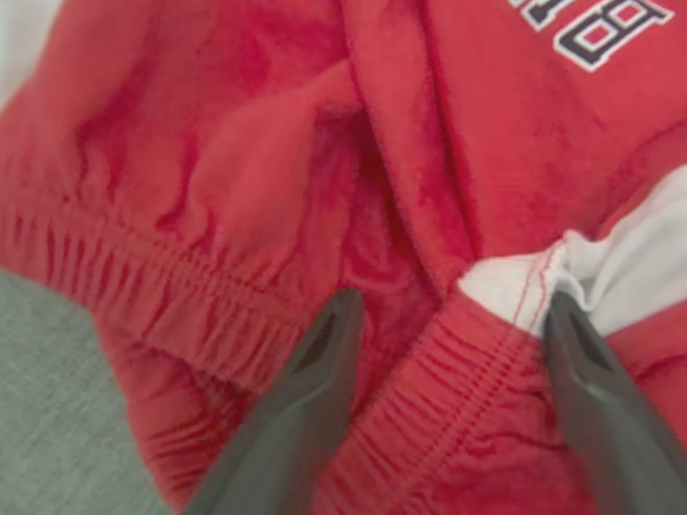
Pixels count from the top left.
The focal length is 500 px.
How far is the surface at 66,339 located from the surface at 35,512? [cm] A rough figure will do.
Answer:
It's about 4 cm.
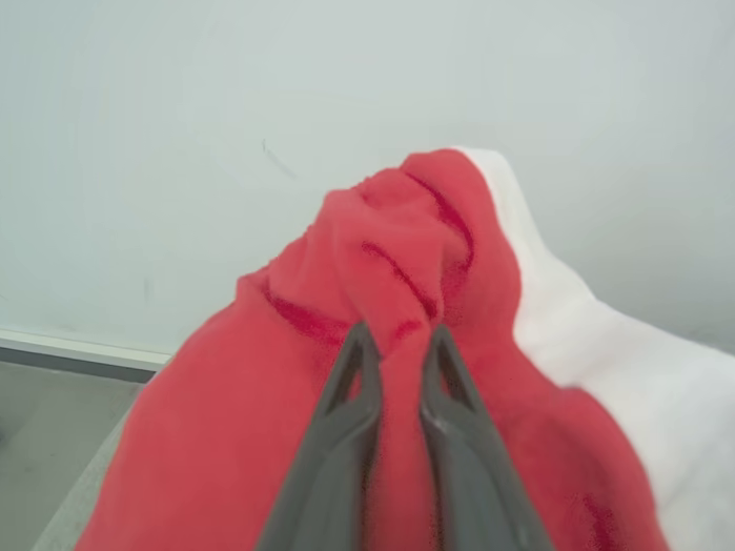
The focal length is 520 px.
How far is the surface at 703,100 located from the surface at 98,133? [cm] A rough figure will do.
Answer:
It's about 43 cm.
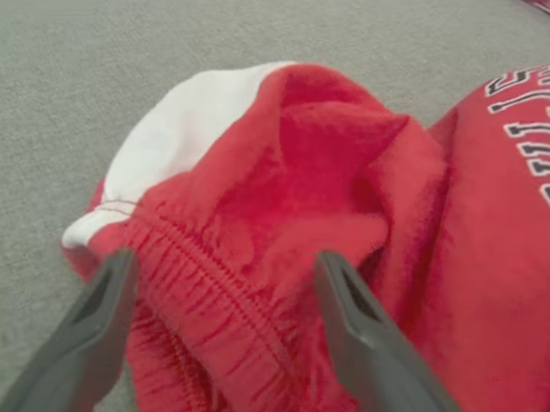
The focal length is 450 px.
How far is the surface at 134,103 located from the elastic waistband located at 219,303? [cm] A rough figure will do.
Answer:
It's about 12 cm.
